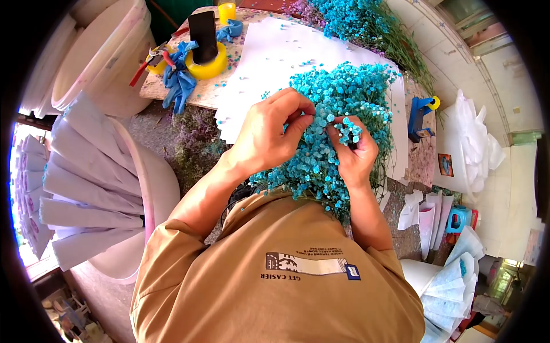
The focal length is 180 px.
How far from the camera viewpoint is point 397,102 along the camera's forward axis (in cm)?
52.1

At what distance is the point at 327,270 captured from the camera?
0.214 meters

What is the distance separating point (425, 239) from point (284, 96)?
2049mm

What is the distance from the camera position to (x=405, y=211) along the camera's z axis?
126.3 centimetres

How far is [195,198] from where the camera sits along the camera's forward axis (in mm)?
259

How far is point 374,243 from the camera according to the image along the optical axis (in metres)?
0.340

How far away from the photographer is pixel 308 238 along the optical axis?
0.276m

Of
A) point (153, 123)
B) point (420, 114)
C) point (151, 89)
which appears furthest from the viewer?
point (153, 123)

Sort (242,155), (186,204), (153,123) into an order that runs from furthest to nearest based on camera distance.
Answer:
(153,123)
(186,204)
(242,155)

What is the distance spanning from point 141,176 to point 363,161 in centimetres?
60.8

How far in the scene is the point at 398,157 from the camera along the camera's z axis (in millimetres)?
510

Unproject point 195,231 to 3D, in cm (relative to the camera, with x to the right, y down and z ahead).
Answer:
(-15.0, 9.4, 27.4)

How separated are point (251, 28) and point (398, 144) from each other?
65.3 centimetres

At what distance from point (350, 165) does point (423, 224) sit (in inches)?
67.77

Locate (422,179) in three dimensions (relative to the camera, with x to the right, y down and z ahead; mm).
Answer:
(602, 7, 571)

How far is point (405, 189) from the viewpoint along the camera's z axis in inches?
52.12

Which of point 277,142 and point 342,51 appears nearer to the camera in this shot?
point 277,142

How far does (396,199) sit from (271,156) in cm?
150.0

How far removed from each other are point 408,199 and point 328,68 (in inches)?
53.65

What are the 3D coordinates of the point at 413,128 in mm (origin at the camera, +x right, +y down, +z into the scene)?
(519, -195, 525)

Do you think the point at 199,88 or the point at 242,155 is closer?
the point at 242,155

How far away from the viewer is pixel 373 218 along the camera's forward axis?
12.70 inches
